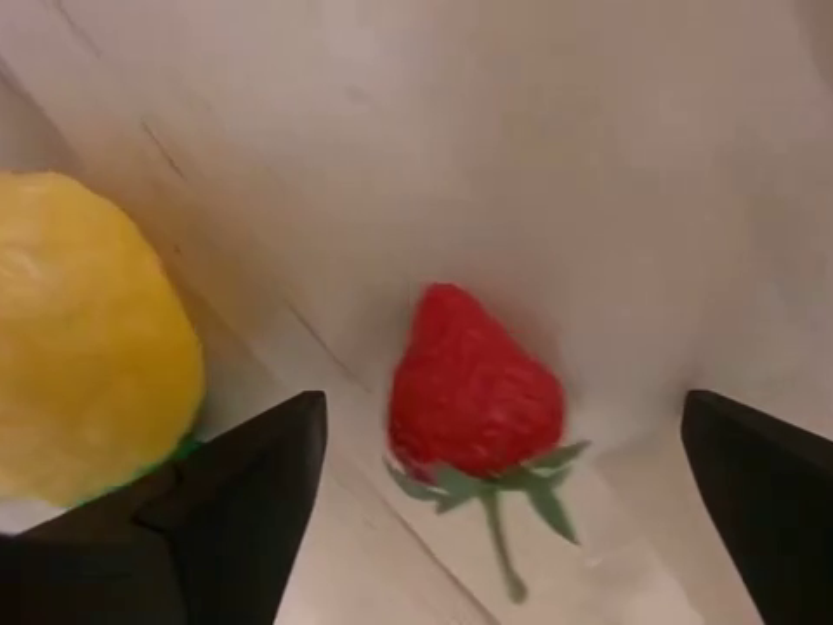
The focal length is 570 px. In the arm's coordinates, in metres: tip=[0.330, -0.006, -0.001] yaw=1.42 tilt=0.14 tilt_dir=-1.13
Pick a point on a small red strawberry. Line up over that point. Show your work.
Small red strawberry: pixel (474, 398)
Where the gripper would land: (515, 413)
Error right in the image ≈ -0.006 m
Error up in the image ≈ 0.015 m
Image right, in the arm's axes = (cos(yaw), sin(yaw)) = (cos(1.42), sin(1.42)) = (0.150, 0.989)
Image up, in the arm's axes = (-sin(yaw), cos(yaw)) = (-0.989, 0.150)
Move = error right * image right + error up * image up = -0.006 * (0.150, 0.989) + 0.015 * (-0.989, 0.150) = (-0.016, -0.004) m
Target = tip + move = (0.330, -0.006) + (-0.016, -0.004) = (0.314, -0.010) m
Distance to move = sqrt((-0.016)^2 + (-0.004)^2) = 0.016 m
Lined up already (within 0.02 m)? 0.016 < 0.02, so yes
